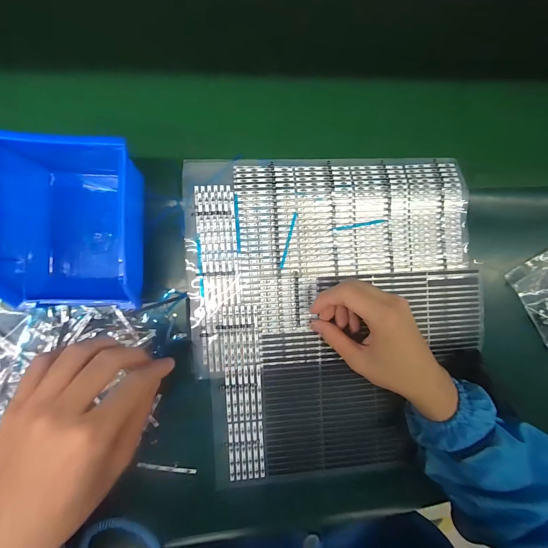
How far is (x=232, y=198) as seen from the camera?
0.307 m

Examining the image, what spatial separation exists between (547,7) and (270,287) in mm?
652

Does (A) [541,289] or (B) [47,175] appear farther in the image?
(A) [541,289]

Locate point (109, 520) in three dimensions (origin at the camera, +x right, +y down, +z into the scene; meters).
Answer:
(-0.168, 0.253, 0.303)

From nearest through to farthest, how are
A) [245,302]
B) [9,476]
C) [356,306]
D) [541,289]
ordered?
[9,476] → [356,306] → [245,302] → [541,289]

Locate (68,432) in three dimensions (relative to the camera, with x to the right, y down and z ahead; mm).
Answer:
(-123, 95, 177)

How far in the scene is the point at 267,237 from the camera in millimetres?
315

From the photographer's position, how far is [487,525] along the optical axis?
27.9cm

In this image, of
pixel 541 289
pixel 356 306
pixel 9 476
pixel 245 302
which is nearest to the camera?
pixel 9 476

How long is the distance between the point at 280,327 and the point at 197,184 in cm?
17.4

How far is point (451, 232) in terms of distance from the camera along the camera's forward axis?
334 millimetres

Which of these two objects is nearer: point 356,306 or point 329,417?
point 356,306

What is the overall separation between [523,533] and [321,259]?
0.305 metres

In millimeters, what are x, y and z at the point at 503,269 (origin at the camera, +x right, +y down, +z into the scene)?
(267, -6, 344)

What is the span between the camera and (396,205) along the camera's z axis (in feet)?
1.070

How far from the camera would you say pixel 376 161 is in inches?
13.09

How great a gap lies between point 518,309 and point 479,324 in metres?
0.060

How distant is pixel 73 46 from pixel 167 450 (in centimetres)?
54.6

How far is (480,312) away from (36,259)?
0.464 metres

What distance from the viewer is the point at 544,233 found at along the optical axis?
36.5 centimetres

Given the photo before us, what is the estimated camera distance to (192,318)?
30.9 cm

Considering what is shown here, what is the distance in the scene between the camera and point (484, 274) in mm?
358

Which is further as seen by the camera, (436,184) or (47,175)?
(436,184)
